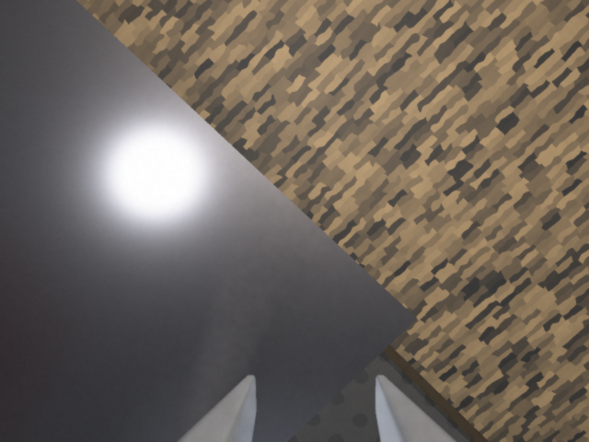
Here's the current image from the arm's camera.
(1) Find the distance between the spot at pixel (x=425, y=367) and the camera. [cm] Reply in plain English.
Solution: I'd estimate 120.5 centimetres.
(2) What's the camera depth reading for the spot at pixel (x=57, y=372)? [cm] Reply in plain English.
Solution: That's 28.9 centimetres.
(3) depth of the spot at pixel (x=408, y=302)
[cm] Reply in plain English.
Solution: That's 117.7 centimetres.
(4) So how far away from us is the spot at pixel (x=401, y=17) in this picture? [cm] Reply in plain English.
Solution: I'd estimate 106.6 centimetres.
